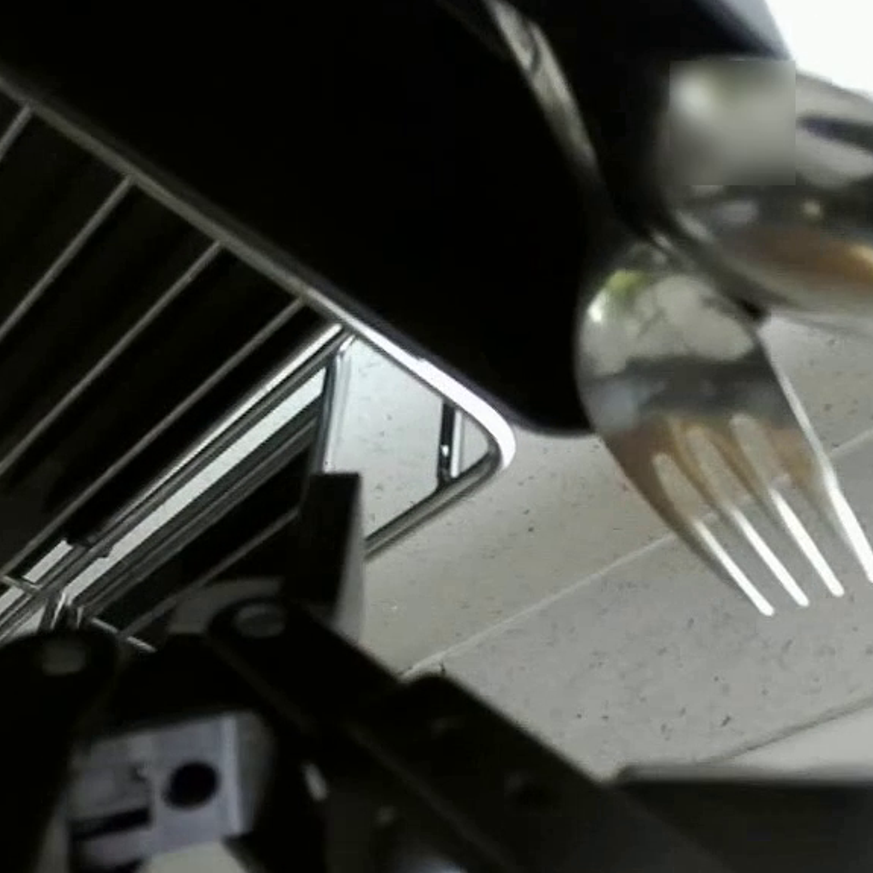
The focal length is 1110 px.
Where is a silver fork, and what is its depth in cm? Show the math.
Pixel: (697, 419)
Edge pixels: (612, 255), (791, 598)
Apparent size = sqrt((791 - 612)**2 + (598 - 255)**2) = 387 px
Actual size ~ 5.4 cm
Depth = focal length * actual size / apparent size = 1110 * 5.4 / 387 = 15.5 cm
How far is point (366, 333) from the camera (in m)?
0.145
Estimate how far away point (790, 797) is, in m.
0.093
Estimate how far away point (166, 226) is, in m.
0.270
